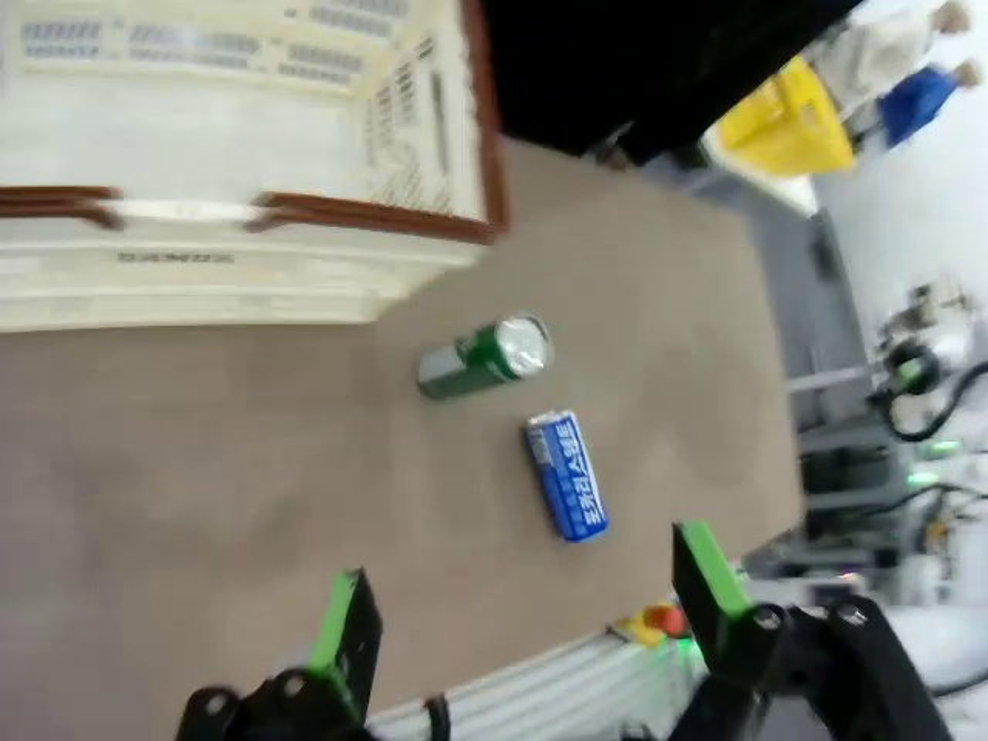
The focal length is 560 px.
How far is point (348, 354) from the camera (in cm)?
48.3
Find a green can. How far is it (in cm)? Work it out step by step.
Location: (510, 351)
Edge pixels: (476, 331), (491, 386)
Size in pixels = sqrt((491 - 476)^2 + (386 - 331)^2) = 57 px
Physical size ≈ 4.5 cm
Depth = focal length * physical size / size in pixels = 560 * 4.5 / 57 = 44.2 cm
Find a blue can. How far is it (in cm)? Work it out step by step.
Location: (553, 436)
Edge pixels: (546, 415), (587, 540)
Size in pixels = sqrt((587 - 546)^2 + (540 - 415)^2) = 132 px
Physical size ≈ 13.4 cm
Depth = focal length * physical size / size in pixels = 560 * 13.4 / 132 = 56.8 cm
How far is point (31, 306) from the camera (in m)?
0.281
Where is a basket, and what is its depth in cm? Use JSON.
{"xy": [783, 130], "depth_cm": 89.4}
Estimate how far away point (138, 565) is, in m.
0.347
